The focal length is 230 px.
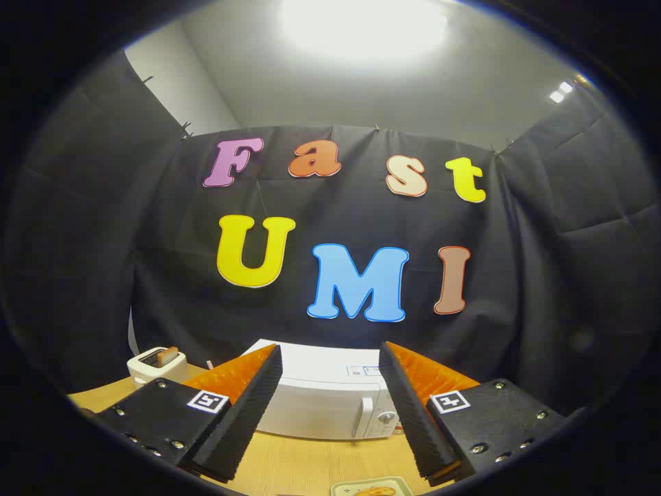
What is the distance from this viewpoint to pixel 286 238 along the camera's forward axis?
814 millimetres

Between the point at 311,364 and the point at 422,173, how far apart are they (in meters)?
0.922

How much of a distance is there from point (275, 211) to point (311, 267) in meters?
0.290

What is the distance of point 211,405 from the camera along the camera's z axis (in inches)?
2.29

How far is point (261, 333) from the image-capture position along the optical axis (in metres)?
0.728

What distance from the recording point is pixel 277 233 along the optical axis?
2.686 feet

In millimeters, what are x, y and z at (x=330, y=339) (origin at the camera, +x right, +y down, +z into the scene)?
(-3, 357, 715)

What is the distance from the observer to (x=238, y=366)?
0.350 feet

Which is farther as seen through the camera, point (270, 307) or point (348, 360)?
point (270, 307)

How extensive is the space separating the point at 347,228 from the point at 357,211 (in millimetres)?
88

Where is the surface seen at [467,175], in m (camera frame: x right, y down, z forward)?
(0.638, -0.401, 0.873)

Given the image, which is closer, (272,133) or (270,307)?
(270,307)

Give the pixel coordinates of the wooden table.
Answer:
(301, 465)

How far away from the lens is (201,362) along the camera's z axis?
0.701 m

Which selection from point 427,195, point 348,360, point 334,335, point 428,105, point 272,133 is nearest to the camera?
point 348,360

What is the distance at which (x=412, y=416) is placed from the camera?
0.066m

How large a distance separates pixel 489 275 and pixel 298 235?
2.515 feet

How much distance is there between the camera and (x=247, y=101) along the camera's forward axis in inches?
65.17
